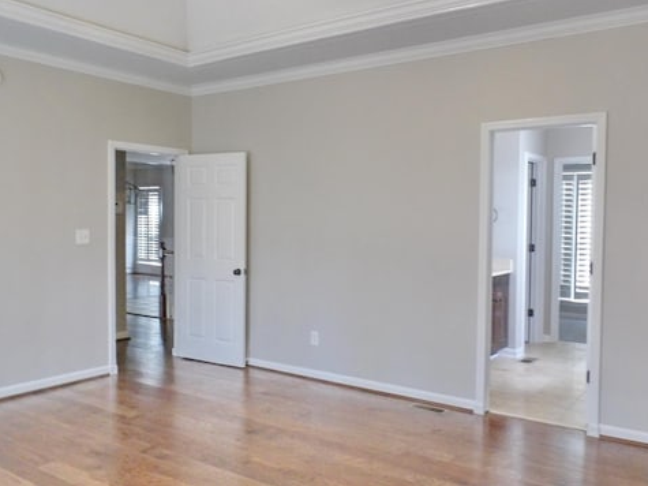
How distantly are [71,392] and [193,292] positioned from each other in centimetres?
152

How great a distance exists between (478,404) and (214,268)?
2679mm

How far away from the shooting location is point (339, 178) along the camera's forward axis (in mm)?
5156

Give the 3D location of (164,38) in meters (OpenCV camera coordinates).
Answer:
(-1.30, -1.66, 4.98)

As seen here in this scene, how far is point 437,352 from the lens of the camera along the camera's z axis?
4696 mm

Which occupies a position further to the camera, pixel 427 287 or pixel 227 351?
pixel 227 351

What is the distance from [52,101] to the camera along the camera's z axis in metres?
4.89

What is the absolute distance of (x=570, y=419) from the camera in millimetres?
4363

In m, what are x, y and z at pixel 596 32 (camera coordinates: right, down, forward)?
(1.73, -1.34, 3.98)

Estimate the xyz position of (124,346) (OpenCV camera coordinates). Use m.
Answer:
(-2.13, 1.10, 6.55)

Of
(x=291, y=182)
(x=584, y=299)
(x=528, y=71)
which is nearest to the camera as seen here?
(x=528, y=71)

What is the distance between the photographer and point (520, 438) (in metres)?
4.00

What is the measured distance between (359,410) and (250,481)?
1.41 meters

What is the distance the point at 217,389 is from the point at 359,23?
300 cm

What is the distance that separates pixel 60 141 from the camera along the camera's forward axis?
16.3ft

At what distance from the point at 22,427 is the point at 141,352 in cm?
220

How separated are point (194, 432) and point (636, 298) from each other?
9.62ft

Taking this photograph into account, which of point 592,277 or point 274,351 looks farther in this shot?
point 274,351

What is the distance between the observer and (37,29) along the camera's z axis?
4.18 meters

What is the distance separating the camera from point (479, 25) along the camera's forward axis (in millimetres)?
4112

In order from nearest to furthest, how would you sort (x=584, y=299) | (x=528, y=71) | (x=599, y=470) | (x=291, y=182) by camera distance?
(x=599, y=470) < (x=528, y=71) < (x=291, y=182) < (x=584, y=299)

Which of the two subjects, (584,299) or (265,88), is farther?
(584,299)

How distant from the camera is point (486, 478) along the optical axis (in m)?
3.39
